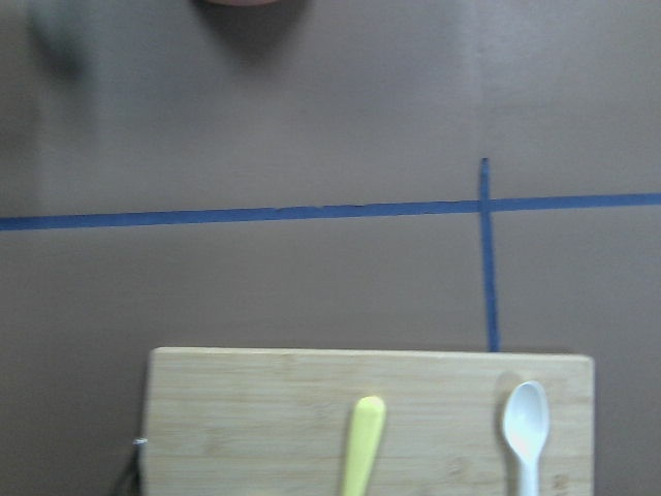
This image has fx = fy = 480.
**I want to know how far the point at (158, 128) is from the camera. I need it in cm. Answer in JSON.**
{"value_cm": 37.3}

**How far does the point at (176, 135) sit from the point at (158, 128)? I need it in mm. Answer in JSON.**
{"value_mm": 15}

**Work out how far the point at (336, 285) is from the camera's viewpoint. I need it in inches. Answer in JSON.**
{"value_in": 14.8}

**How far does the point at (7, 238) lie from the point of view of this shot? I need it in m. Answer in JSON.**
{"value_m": 0.357}

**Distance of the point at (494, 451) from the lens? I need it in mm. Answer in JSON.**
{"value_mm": 358}

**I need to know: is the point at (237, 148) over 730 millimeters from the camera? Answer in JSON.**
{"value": false}

